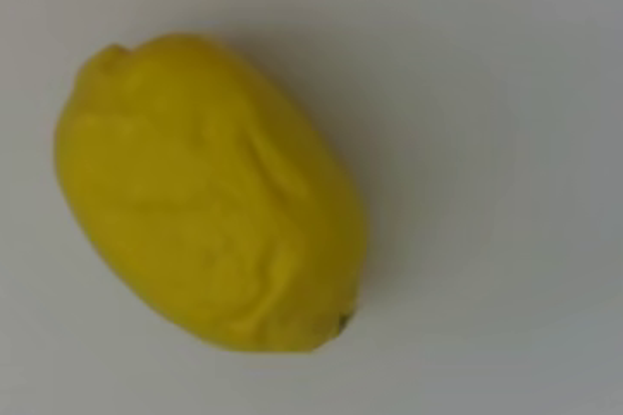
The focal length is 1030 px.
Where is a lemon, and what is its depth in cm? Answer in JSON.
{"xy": [198, 178], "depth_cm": 22.6}
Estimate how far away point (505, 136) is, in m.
0.277
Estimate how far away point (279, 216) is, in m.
0.228
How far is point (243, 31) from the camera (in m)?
0.281
